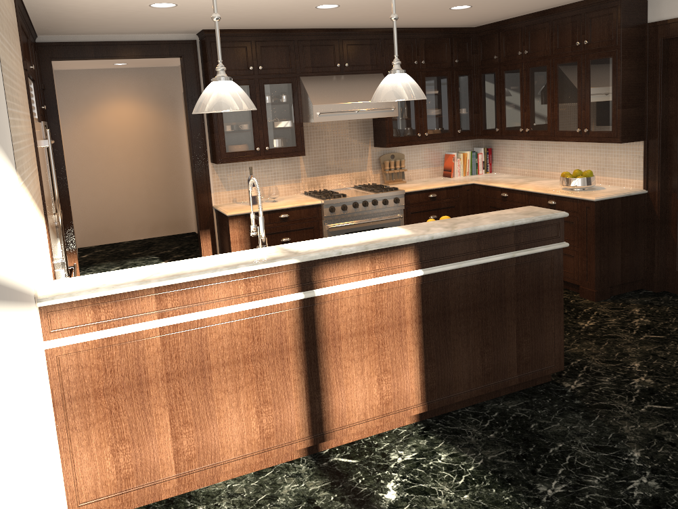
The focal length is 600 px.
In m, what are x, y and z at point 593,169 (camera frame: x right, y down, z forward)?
(2.46, -0.82, 5.74)

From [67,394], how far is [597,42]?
4837 mm

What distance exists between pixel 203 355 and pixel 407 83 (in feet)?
5.71

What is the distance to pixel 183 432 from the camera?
9.42 ft

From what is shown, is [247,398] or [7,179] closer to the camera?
[7,179]

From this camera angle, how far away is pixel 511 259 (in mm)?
3458

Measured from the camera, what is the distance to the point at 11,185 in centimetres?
208

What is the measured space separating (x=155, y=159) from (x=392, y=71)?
262 inches

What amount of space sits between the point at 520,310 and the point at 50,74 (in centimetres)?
443

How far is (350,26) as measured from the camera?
5750mm

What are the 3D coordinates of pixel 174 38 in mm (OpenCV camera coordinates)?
(-1578, -2065, 5555)

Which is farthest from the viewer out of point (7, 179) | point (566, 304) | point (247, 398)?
point (566, 304)

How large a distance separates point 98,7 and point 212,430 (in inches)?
117

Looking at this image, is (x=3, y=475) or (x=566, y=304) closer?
(x=3, y=475)

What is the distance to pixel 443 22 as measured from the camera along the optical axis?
19.5ft

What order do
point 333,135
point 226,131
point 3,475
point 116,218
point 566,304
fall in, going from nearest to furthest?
point 3,475
point 566,304
point 226,131
point 333,135
point 116,218

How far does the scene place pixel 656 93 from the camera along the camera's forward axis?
195 inches

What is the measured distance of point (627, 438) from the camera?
3.21m

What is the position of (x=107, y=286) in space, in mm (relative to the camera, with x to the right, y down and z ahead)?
(-998, 137, 2605)

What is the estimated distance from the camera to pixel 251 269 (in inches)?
111

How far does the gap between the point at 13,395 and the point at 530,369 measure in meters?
2.91

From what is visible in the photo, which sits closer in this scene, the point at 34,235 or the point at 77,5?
the point at 34,235

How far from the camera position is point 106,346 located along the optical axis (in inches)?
104
